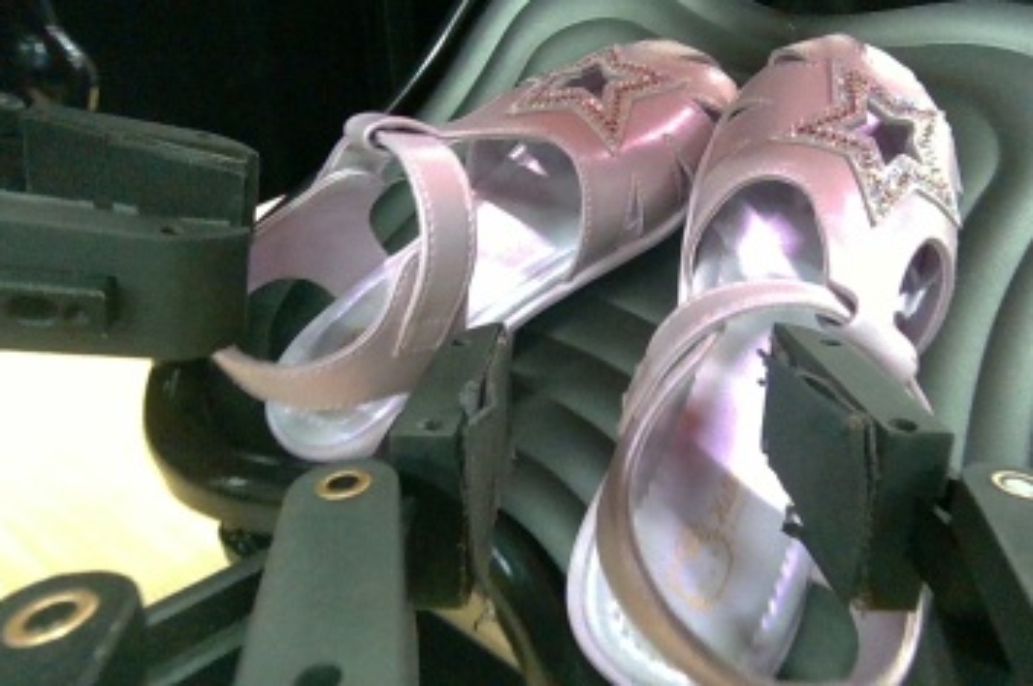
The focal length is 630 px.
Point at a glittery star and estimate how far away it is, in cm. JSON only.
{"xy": [874, 126], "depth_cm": 14.9}
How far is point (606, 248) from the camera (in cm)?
18.8
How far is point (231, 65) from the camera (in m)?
1.004
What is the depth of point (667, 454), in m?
0.150
